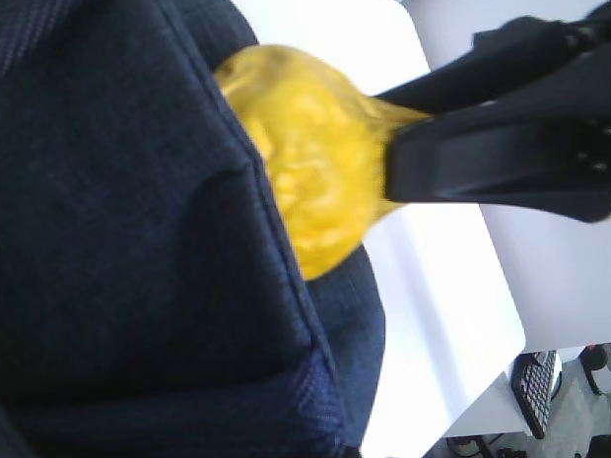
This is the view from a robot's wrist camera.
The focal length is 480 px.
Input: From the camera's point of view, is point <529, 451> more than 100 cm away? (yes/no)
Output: yes
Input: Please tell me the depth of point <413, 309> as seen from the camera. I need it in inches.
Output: Around 21.1 in.
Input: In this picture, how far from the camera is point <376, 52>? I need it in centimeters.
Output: That's 68.7 cm.
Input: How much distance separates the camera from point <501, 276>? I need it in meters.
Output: It's roughly 0.778 m from the lens.
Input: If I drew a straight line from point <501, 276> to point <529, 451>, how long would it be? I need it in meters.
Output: About 1.806 m apart.
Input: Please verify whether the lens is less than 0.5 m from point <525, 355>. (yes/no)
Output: no
